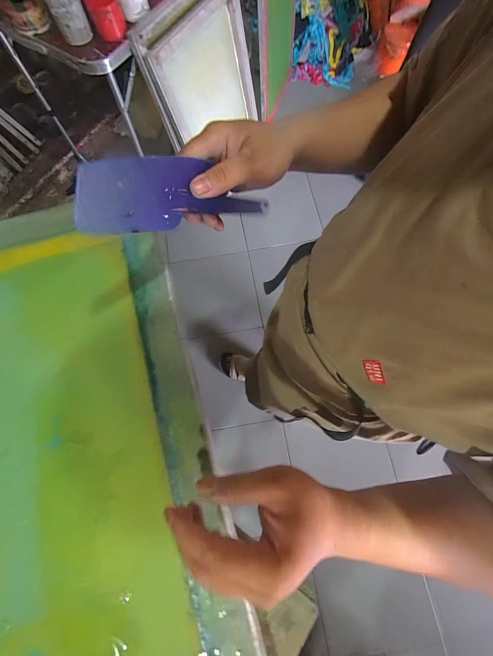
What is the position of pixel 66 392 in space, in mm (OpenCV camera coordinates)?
(-174, 61, 256)

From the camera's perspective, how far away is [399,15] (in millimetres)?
1375

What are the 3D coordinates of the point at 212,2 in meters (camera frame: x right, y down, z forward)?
(-0.120, -1.117, 0.834)

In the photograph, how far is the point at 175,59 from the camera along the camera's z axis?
0.822 meters

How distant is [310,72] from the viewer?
5.216ft

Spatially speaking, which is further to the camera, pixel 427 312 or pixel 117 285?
pixel 117 285

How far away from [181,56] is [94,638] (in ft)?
4.337

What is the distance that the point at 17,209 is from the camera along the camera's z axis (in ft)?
3.831

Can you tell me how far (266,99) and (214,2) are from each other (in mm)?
444

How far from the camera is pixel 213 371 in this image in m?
1.193

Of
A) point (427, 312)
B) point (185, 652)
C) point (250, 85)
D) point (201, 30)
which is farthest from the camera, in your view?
point (250, 85)

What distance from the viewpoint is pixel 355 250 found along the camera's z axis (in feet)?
0.792

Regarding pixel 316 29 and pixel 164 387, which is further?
pixel 316 29

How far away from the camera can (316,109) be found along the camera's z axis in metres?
0.237

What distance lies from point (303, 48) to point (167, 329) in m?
2.186

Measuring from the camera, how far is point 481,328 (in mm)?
146

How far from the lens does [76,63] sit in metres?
0.714

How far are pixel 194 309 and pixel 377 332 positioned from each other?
1056mm

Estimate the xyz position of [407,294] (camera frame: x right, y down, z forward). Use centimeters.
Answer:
(11.0, -2.4, 18.7)

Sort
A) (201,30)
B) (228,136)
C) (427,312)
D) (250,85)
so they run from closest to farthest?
1. (427,312)
2. (228,136)
3. (201,30)
4. (250,85)

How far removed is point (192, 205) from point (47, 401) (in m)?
0.229

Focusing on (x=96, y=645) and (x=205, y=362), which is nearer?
(x=96, y=645)

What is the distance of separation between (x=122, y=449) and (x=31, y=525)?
0.310 feet
